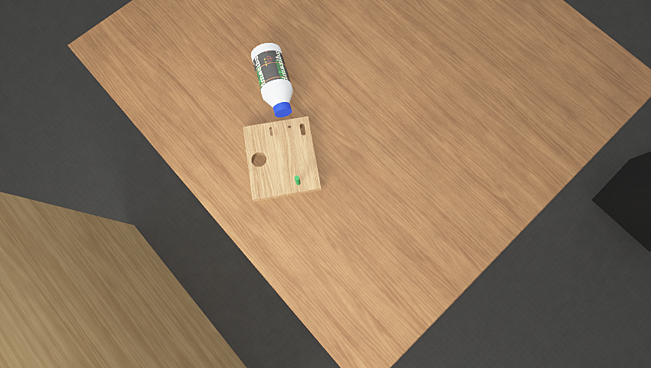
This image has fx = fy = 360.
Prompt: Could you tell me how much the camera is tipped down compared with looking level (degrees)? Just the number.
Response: 76

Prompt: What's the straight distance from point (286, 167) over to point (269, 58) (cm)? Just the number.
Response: 18.8

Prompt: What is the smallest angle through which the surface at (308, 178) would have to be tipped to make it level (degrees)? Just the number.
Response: 0

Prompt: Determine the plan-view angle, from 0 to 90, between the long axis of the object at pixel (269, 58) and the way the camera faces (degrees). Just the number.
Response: 17

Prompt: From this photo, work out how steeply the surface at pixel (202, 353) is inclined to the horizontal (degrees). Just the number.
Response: 90

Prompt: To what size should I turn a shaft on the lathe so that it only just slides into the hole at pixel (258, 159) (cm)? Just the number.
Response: 2.6

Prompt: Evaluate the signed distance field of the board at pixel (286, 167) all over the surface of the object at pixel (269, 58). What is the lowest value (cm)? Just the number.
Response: 0.7

